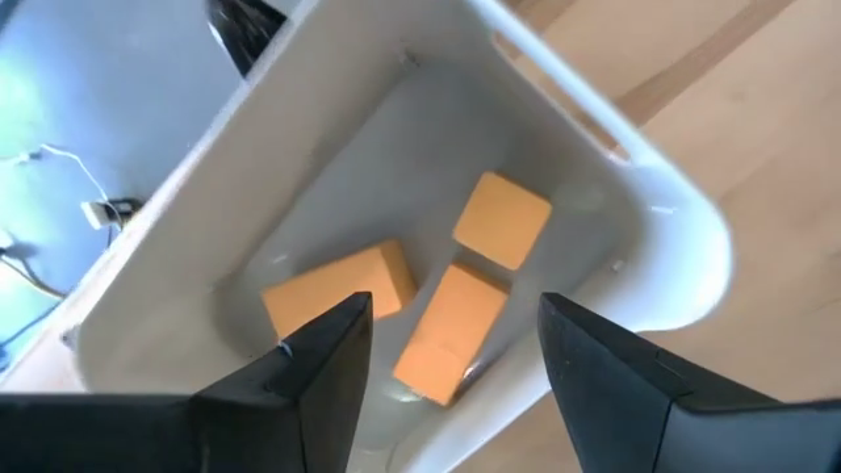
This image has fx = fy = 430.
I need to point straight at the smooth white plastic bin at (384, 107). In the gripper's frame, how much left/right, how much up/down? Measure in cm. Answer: 2.9cm to the left, then 4.6cm up
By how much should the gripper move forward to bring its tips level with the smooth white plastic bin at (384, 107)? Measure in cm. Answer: 11.2cm
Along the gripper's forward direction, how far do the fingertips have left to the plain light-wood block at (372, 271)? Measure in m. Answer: 0.069m
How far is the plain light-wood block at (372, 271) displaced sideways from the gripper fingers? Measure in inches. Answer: 1.3in to the left
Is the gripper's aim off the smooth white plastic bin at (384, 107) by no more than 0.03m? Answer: No
